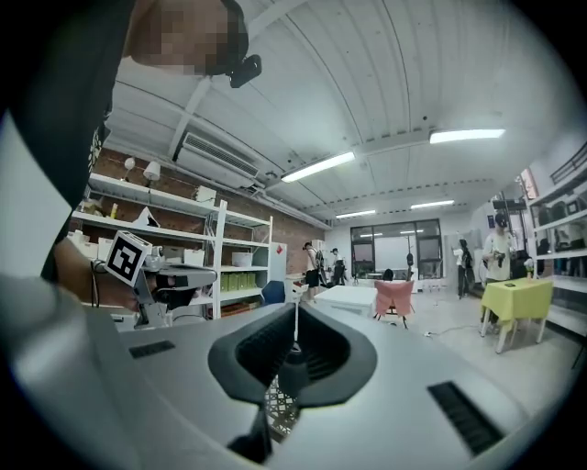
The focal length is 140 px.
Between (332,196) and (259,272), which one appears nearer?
(259,272)

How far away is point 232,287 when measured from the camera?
2137mm

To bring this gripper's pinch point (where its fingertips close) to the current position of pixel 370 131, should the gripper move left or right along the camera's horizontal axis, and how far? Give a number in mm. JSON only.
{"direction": "right", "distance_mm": 1027}

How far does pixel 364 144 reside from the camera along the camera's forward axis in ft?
5.630

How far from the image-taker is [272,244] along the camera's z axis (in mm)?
2696

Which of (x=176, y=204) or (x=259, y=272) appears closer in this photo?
(x=176, y=204)

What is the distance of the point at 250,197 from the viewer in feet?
9.436

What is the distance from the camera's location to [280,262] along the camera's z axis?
2.806 meters

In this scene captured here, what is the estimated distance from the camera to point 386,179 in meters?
2.597

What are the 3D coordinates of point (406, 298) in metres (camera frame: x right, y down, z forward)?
(1.719, 0.981, 1.706)

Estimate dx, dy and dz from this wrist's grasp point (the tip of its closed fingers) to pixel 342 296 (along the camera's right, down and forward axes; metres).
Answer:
(0.517, 0.624, 1.311)

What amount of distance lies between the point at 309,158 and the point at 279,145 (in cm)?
57.7

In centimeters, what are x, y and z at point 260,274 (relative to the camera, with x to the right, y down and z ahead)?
(-70.6, 73.9, 257.5)

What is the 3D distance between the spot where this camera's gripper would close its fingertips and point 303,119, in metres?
2.046

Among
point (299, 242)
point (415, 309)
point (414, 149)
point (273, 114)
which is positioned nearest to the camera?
point (273, 114)

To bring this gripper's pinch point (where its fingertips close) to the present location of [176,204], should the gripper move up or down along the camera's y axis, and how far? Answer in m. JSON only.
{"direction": "up", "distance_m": 0.486}

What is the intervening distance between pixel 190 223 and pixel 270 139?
1872 millimetres

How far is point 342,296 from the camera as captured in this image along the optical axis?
1.458 metres

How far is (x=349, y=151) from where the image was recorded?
1515 mm

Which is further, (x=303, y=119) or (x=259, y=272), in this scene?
(x=259, y=272)

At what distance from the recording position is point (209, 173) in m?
2.028

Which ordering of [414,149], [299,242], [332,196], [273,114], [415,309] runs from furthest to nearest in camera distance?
[299,242] → [332,196] → [415,309] → [414,149] → [273,114]

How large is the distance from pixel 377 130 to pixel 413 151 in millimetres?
822

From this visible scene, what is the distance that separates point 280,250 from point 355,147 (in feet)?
7.554

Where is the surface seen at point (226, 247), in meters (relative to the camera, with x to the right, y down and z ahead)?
(-1.347, 0.220, 2.470)

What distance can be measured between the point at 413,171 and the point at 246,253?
355.3cm

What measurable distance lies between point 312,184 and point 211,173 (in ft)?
6.962
